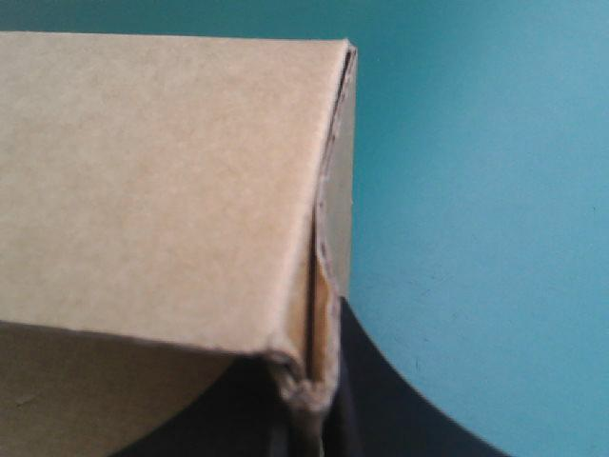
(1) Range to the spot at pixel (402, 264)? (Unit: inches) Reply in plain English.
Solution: The spot at pixel (402, 264) appears at a camera distance of 12.1 in.
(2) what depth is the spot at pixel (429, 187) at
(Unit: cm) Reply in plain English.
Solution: The camera is separated from the spot at pixel (429, 187) by 33.6 cm.
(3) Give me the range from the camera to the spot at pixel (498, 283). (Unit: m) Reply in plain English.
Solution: The spot at pixel (498, 283) appears at a camera distance of 0.293 m.
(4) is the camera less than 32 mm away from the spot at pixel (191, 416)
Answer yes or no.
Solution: no
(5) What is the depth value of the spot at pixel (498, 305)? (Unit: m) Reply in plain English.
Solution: The spot at pixel (498, 305) lies at roughly 0.286 m from the camera.
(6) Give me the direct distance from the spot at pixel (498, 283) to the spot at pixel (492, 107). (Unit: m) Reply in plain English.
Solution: Measured in 3D, the distance from the spot at pixel (498, 283) to the spot at pixel (492, 107) is 0.144 m.
